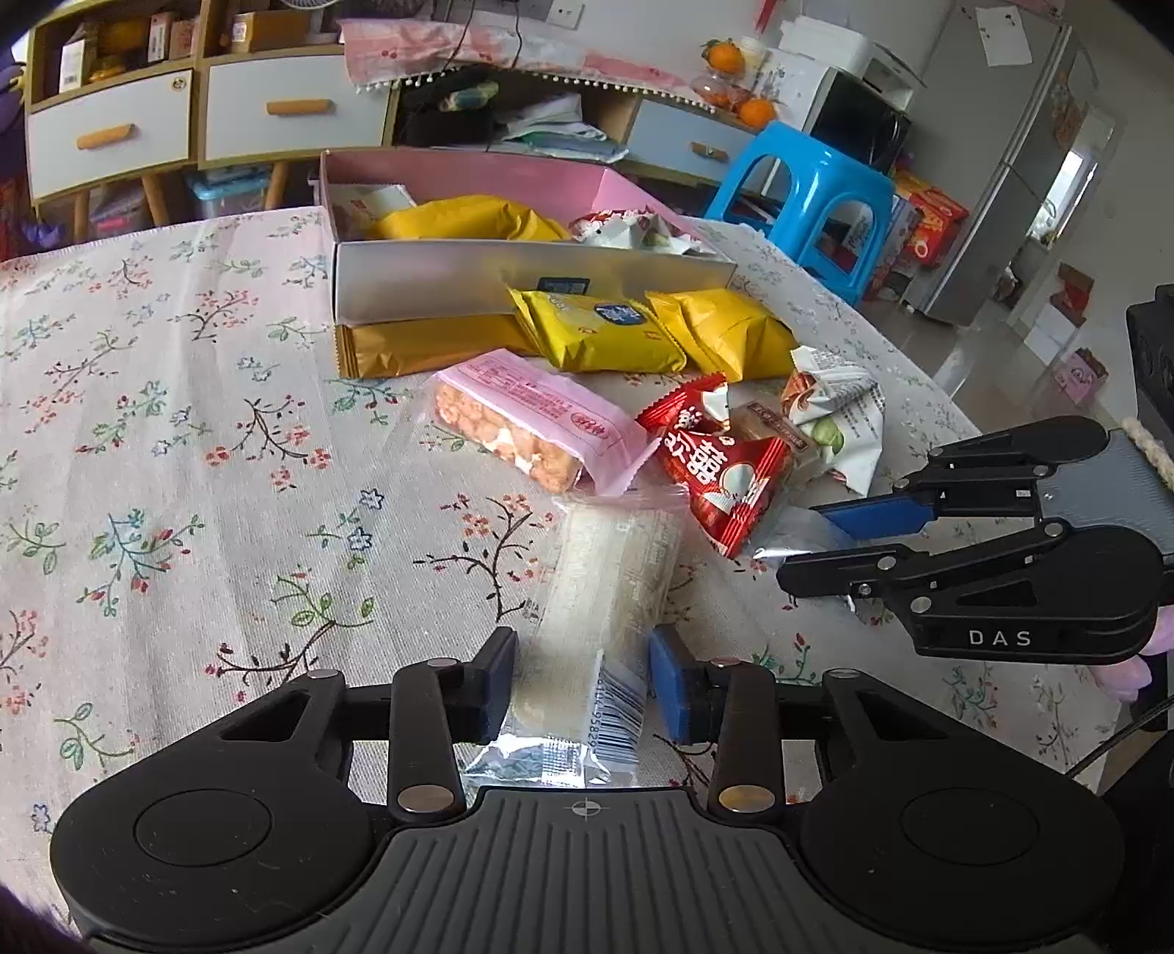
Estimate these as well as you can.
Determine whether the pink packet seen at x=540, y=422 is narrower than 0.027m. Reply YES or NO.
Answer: NO
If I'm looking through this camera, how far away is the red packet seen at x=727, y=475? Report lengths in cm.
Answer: It's roughly 20.8cm from the lens.
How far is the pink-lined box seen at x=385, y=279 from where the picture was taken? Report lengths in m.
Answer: The pink-lined box seen at x=385, y=279 sits about 0.236m away.
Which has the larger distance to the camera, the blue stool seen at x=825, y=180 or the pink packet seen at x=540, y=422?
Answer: My answer is the blue stool.
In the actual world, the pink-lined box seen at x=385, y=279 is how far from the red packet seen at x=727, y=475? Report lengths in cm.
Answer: approx 18.3cm
